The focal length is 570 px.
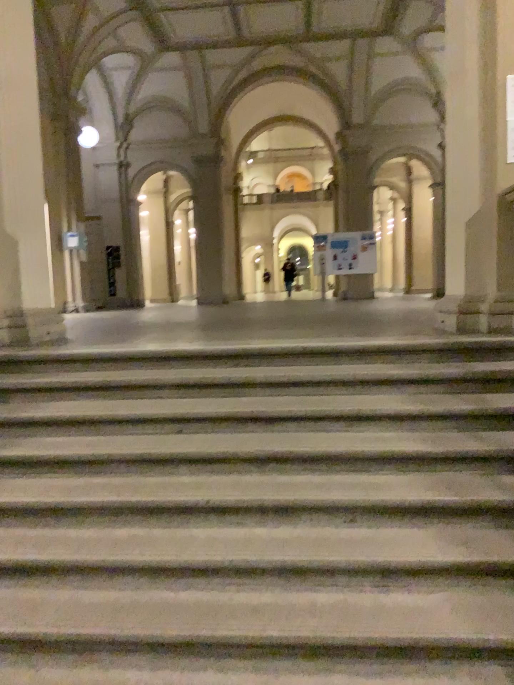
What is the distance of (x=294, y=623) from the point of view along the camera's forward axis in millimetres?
2178

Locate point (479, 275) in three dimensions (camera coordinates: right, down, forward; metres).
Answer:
(1.70, -0.45, 4.32)

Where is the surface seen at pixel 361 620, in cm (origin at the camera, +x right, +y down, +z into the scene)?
(40, 109, 216)

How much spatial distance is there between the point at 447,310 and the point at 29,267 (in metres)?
3.40

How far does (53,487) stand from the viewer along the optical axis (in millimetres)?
2830

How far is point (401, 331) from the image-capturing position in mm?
4051

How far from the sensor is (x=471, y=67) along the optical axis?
165 inches

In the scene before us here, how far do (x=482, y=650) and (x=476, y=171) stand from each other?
329 centimetres

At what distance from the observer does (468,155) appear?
4270mm

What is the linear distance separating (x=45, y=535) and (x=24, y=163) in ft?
10.9

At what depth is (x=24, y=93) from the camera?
4.73 metres

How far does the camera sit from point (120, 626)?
2250 millimetres

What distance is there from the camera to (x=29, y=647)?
8.27ft

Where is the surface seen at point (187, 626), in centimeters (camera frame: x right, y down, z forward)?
(-27, 114, 223)

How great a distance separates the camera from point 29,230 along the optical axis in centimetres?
473
